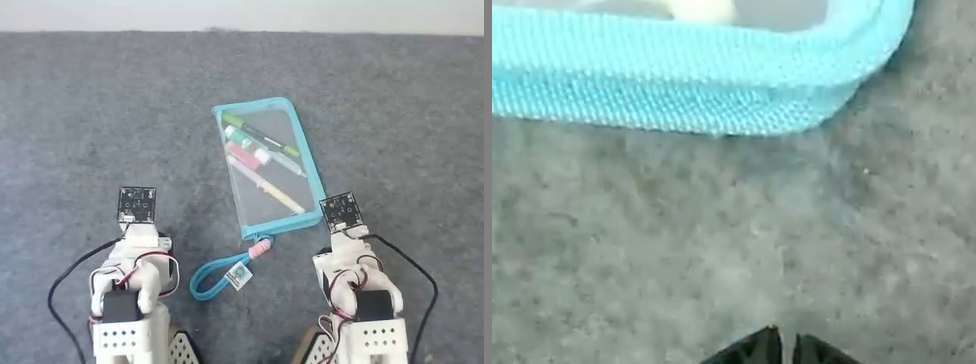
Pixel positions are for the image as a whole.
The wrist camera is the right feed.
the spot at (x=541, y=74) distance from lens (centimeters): 12.3
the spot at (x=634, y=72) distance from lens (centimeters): 11.9
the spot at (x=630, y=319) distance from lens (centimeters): 13.8
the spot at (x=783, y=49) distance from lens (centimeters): 12.0
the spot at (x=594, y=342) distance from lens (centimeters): 13.8
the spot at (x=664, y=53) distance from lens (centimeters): 11.9
